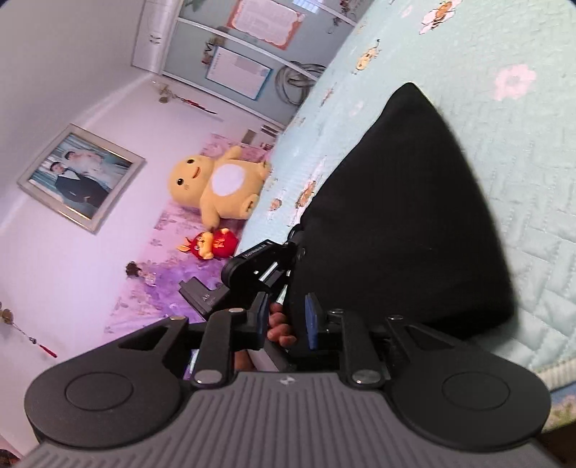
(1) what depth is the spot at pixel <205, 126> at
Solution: I'd say 2255 mm.
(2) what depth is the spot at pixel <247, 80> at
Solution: I'd say 2331 mm.
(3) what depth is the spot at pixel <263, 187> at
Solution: I'd say 1527 mm.
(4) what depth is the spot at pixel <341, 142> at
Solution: I'd say 567 mm.
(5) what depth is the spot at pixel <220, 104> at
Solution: I'd say 2489 mm.
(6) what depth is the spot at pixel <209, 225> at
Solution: I'd say 1505 mm.
